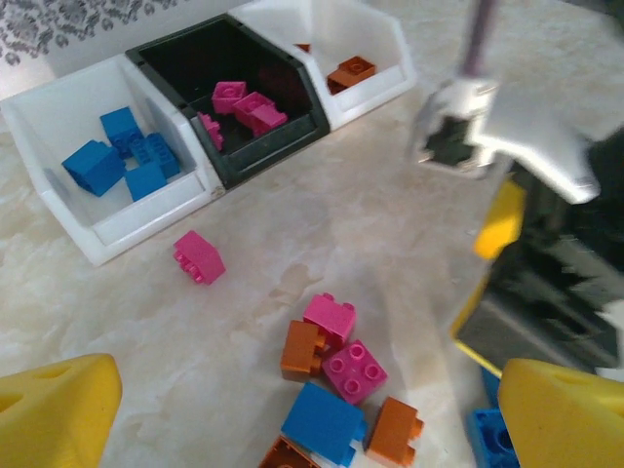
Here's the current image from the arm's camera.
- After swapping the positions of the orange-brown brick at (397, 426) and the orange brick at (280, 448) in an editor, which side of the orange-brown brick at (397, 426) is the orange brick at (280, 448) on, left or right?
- right
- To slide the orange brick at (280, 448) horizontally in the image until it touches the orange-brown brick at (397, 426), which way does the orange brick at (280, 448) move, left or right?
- right
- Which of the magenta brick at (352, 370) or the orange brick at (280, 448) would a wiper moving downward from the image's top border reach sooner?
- the magenta brick
